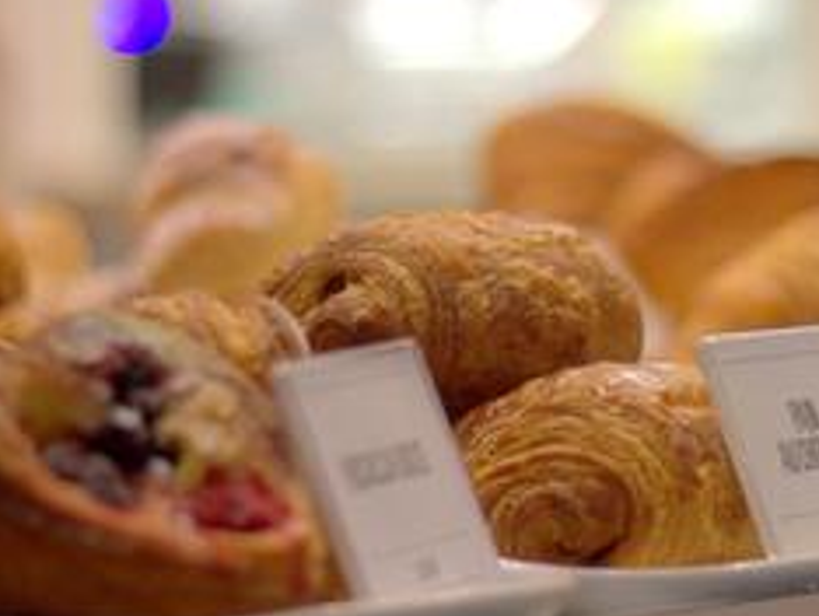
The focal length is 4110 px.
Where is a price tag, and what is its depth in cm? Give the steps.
Pixel: (386, 470)
Endpoints: (330, 355), (442, 586)
Size in pixels = sqrt((442 - 330)**2 + (586 - 355)**2) = 257 px
Real size ~ 6.7 cm
Distance = focal length * real size / size in pixels = 4110 * 6.7 / 257 = 107.1 cm
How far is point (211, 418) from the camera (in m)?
1.04
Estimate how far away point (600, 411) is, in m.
1.20
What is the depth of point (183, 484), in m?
1.03
